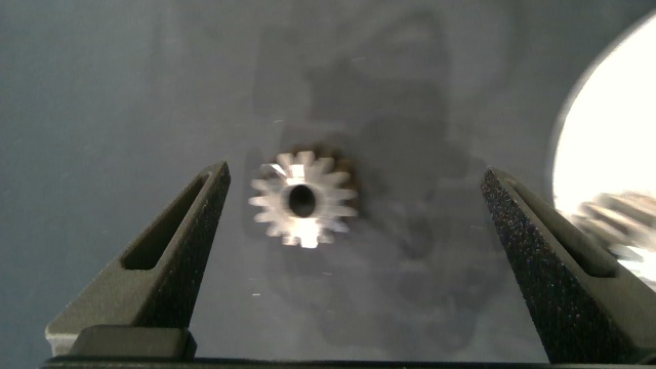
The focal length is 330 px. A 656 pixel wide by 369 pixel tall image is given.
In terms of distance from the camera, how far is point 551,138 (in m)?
0.145

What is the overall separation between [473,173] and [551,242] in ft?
0.236

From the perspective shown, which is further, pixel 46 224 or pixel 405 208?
pixel 46 224

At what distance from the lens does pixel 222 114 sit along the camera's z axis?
0.516 feet

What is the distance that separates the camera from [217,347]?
199 millimetres

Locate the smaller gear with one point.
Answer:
[303, 200]

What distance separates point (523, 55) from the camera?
0.137 meters

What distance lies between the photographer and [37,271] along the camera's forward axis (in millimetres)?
196

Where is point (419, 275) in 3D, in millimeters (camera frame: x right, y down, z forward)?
(47, 47, 171)

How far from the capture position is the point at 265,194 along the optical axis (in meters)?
0.146

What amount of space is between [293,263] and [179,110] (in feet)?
0.315

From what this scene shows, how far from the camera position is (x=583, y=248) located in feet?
0.278

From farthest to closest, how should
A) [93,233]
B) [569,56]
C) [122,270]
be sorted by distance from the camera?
[93,233], [569,56], [122,270]

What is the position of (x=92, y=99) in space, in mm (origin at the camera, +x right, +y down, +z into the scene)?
(-115, -41, 162)

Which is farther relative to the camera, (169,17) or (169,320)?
(169,17)

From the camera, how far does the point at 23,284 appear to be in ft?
0.657

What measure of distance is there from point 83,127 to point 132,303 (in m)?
0.140
